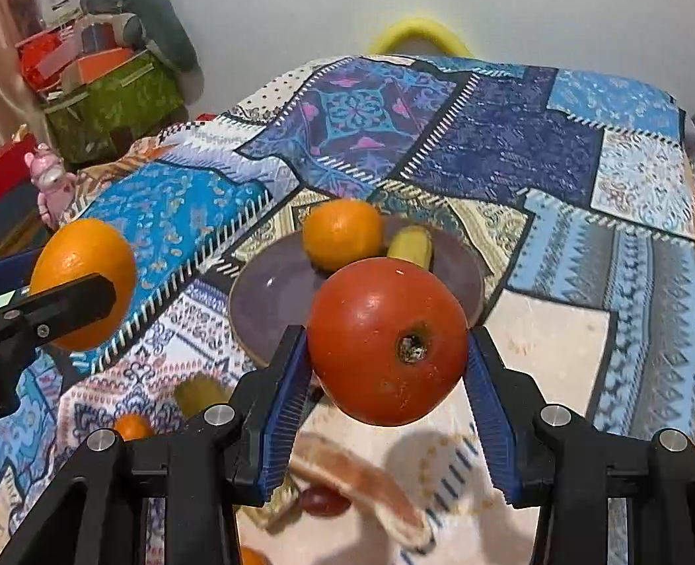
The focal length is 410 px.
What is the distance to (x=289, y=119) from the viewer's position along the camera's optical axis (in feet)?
1.609

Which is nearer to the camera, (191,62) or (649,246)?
(649,246)

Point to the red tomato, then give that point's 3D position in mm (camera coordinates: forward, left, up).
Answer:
(388, 339), at (100, -10, -14)

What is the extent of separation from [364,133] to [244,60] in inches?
46.11

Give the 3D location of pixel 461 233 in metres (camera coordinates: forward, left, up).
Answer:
(0.366, -0.105, 0.044)

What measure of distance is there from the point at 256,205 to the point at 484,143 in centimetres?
27.1

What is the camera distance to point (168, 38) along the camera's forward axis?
4.051ft

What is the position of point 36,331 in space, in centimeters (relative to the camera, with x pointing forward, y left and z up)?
(11.4, 11.1, -2.1)

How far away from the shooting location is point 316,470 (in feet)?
0.655

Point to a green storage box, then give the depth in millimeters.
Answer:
(113, 110), 1202 millimeters

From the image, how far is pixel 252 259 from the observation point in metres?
0.349

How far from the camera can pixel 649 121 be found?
1.243ft

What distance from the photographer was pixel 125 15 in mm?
1125

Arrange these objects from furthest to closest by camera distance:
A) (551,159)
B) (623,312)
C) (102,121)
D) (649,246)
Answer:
(102,121), (551,159), (649,246), (623,312)

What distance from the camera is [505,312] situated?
0.953ft

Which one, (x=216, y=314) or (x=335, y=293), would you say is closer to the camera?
(x=335, y=293)

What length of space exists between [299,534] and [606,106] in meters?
0.559

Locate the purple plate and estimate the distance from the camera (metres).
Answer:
(263,304), 0.320 metres

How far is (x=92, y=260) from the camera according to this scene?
0.498 feet

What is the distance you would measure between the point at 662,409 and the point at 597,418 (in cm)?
5.0
